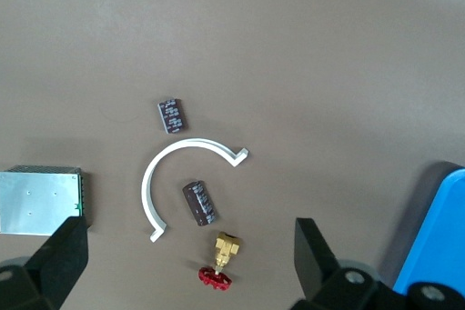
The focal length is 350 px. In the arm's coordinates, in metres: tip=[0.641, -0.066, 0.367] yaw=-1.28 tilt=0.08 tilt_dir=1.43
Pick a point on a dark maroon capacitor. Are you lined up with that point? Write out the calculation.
Dark maroon capacitor: pixel (195, 191)
Spot straight below the gripper: (224, 131)
Error right in the picture ≈ -0.044 m
Error up in the picture ≈ -0.086 m
Picture right, in the arm's axes = (cos(yaw), sin(yaw)) = (cos(-1.28), sin(-1.28)) = (0.287, -0.958)
Picture up, in the arm's axes = (-sin(yaw), cos(yaw)) = (0.958, 0.287)
Move = error right × picture right + error up × picture up = -0.044 × (0.287, -0.958) + (-0.086) × (0.958, 0.287) = (-0.095, 0.017) m
Goal = tip + move = (0.641, -0.066) + (-0.095, 0.017) = (0.546, -0.049) m
Distance to move = √((-0.095)² + 0.017²) = 0.097 m
Lined up (within 0.02 m)? 0.097 ≥ 0.02, so no
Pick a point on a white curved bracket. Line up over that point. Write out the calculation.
White curved bracket: pixel (213, 145)
Spot straight below the gripper: (224, 131)
Error right in the picture ≈ -0.016 m
Error up in the picture ≈ -0.019 m
Picture right, in the arm's axes = (cos(yaw), sin(yaw)) = (cos(-1.28), sin(-1.28)) = (0.287, -0.958)
Picture up, in the arm's axes = (-sin(yaw), cos(yaw)) = (0.958, 0.287)
Move = error right × picture right + error up × picture up = -0.016 × (0.287, -0.958) + (-0.019) × (0.958, 0.287) = (-0.023, 0.010) m
Goal = tip + move = (0.641, -0.066) + (-0.023, 0.010) = (0.618, -0.056) m
Distance to move = √((-0.023)² + 0.010²) = 0.025 m
Lined up before moving (within 0.02 m)? 0.025 ≥ 0.02, so no
